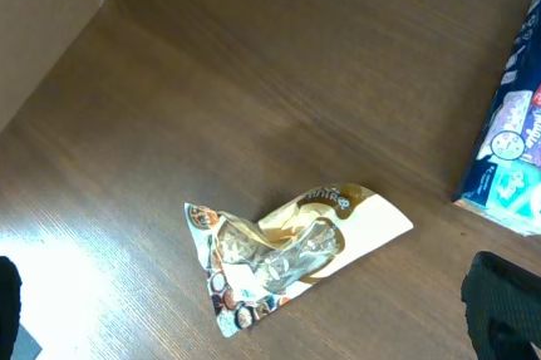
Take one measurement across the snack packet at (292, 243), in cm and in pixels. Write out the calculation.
True size ≈ 19.9 cm
Opposite edges: (205, 270), (400, 212)
Apparent size = sqrt((400 - 205)^2 + (270 - 212)^2) = 203 px
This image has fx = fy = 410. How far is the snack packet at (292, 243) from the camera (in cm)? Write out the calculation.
Depth = focal length * true size / apparent size = 410 * 19.9 / 203 = 40.2 cm
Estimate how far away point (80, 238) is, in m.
0.49
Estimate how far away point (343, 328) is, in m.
0.40
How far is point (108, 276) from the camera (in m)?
0.47
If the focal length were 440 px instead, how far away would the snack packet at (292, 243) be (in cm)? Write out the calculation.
Depth = focal length * true size / apparent size = 440 * 19.9 / 203 = 43.1 cm
